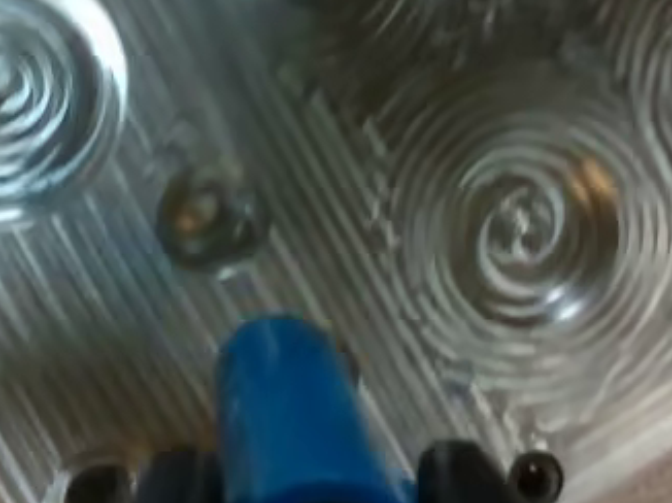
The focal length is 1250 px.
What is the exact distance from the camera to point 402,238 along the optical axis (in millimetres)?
208

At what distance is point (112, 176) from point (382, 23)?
5.0 cm

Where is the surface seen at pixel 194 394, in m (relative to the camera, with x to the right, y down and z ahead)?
(-0.023, 0.023, 0.201)

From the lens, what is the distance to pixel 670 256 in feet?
0.73

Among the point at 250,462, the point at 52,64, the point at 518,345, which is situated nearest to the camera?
the point at 250,462

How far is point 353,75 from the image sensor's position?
7.93 inches

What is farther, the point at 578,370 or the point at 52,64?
the point at 578,370

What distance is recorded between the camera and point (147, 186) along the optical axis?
19.4 cm

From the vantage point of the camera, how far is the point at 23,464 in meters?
0.20

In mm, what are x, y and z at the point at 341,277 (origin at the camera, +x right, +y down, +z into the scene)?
(1, 4, 206)

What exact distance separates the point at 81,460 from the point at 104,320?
22 mm

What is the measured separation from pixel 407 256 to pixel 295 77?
0.04 meters

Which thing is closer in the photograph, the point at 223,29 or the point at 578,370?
the point at 223,29

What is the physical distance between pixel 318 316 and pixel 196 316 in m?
0.02

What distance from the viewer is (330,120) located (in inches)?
7.93

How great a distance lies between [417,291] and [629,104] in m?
0.05

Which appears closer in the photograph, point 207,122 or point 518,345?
point 207,122

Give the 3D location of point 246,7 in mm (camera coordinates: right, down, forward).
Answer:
(-14, -38, 195)

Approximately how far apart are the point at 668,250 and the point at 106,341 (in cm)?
9.8

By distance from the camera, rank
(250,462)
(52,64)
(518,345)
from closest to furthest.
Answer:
1. (250,462)
2. (52,64)
3. (518,345)

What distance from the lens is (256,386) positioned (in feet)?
0.43

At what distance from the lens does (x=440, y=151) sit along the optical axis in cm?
20.8

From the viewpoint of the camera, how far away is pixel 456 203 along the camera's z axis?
0.21m
